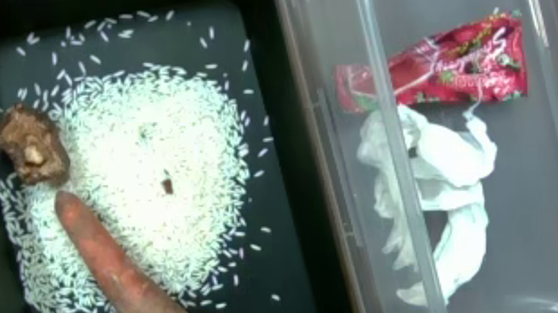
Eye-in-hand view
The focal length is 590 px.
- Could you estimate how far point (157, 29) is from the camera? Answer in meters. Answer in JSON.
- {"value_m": 0.363}
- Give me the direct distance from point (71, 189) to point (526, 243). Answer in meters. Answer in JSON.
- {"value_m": 0.311}
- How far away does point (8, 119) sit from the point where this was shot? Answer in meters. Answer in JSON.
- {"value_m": 0.315}
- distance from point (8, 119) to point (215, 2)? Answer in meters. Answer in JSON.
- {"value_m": 0.144}
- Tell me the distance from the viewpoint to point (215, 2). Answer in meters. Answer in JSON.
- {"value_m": 0.374}
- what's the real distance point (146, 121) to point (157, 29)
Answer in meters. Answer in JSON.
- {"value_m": 0.057}
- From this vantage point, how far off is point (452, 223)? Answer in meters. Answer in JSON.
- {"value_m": 0.376}
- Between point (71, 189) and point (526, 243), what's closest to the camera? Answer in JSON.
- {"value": "point (71, 189)"}
